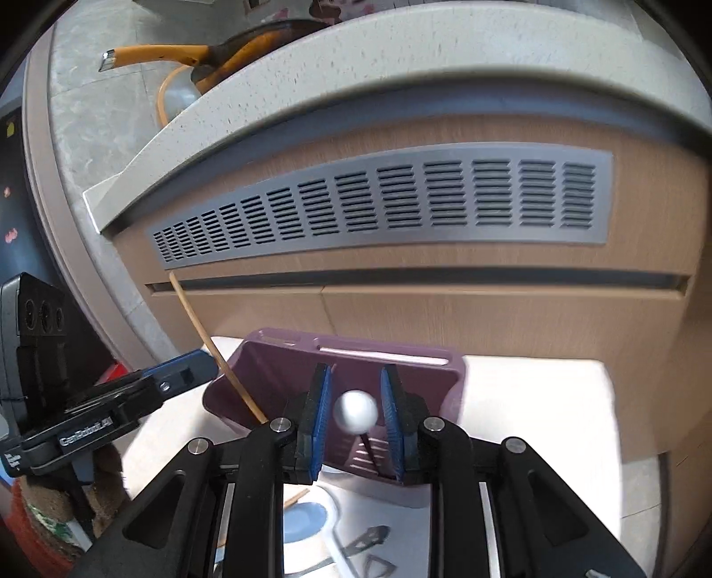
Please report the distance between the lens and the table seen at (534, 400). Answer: Approximately 21.5 cm
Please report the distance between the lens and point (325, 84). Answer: Approximately 14.6 cm
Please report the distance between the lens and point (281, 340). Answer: Approximately 22.4 cm
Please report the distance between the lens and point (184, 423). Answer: Approximately 29.6 cm
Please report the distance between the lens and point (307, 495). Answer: Approximately 20.1 cm
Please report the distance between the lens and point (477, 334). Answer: Approximately 26.3 cm
